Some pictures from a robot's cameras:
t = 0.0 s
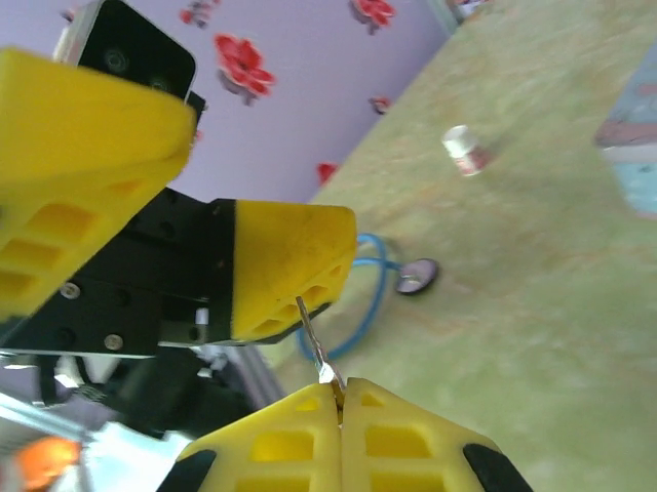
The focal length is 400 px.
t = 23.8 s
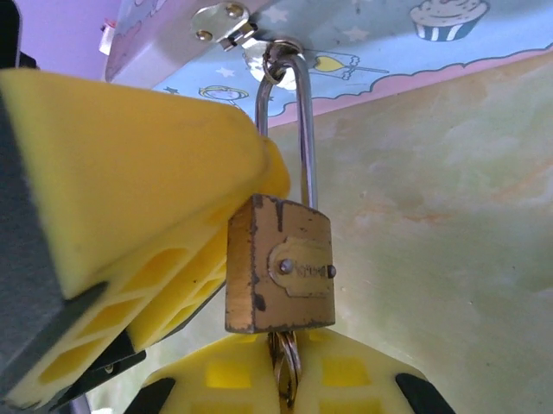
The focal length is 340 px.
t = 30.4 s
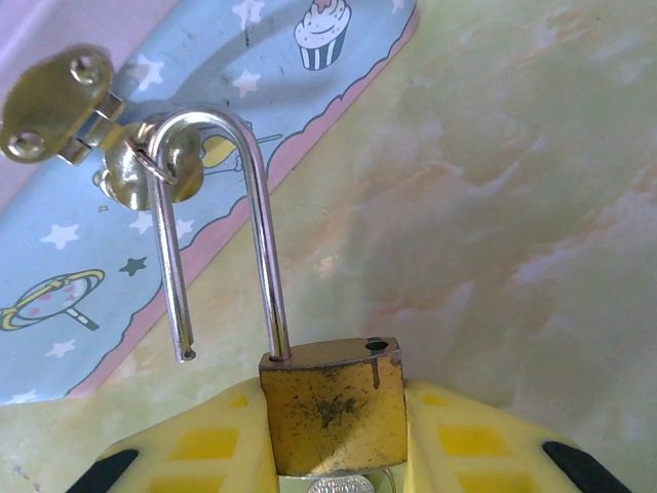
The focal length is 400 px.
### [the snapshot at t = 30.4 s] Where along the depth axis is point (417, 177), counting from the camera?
110 mm

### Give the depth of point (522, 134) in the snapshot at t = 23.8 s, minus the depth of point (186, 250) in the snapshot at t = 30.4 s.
-25 mm

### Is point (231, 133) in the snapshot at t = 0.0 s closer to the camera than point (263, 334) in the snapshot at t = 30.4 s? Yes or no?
No

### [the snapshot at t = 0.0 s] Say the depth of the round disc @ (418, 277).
389 mm

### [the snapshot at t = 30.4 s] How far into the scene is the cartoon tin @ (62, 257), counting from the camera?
89 mm

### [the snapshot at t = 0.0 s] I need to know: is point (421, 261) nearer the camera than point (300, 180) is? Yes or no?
Yes

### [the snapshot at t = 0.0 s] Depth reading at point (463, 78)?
597 mm

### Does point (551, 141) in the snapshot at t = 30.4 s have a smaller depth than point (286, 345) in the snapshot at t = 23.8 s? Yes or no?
No

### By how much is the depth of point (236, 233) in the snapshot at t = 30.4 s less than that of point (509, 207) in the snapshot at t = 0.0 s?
251 mm

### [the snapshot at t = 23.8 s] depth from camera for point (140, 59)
114 mm

